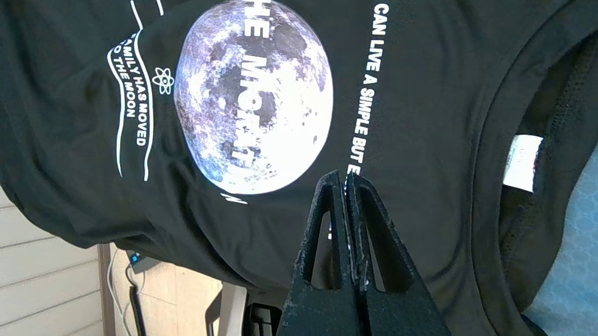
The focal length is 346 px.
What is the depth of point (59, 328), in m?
1.23
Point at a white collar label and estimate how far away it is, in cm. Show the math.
Location: (523, 163)
Edge pixels: (517, 188), (527, 134)
Apparent size = sqrt((527 - 517)^2 + (188 - 134)^2) = 55 px
Actual size: about 2.7 cm
Depth = focal length * actual size / apparent size = 346 * 2.7 / 55 = 17.0 cm
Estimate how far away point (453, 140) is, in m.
0.19
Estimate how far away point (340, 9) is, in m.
0.21
